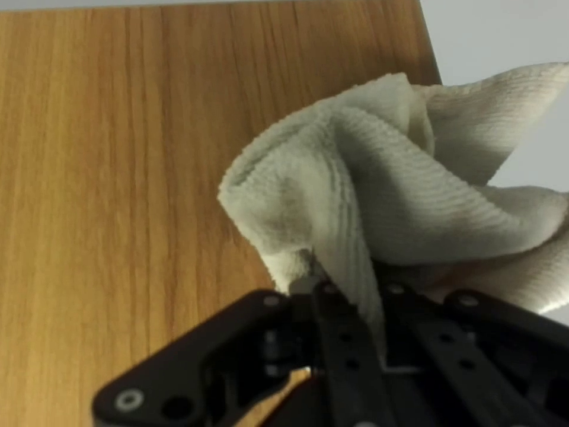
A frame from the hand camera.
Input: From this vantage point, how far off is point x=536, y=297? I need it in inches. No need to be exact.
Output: 5in
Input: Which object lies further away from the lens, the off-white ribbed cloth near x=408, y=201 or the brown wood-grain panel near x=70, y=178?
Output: The brown wood-grain panel
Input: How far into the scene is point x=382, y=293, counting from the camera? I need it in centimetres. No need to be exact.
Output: 13cm
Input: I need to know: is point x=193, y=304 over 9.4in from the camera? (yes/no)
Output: No
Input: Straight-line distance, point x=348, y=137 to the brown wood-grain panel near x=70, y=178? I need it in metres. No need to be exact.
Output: 0.12m
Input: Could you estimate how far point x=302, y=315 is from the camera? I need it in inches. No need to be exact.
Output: 5in
